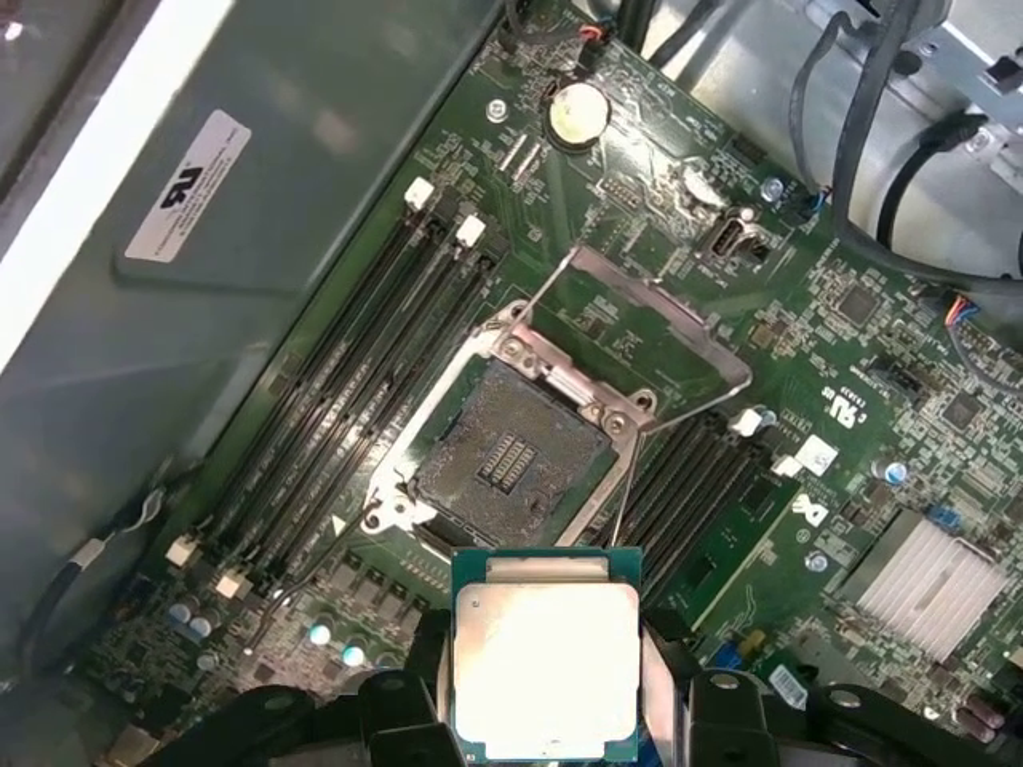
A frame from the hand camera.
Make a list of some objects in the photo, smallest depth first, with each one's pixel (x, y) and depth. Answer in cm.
black cable: [895, 24]; 15.3 cm
black cable: [515, 24]; 19.8 cm
black cable: [839, 23]; 22.1 cm
black cable: [963, 352]; 22.1 cm
black memory slot: [449, 328]; 22.6 cm
black memory slot: [398, 339]; 22.6 cm
green computer motherboard: [584, 307]; 22.9 cm
black cable: [953, 131]; 23.0 cm
black memory slot: [288, 459]; 23.1 cm
silver heatsink: [929, 587]; 23.5 cm

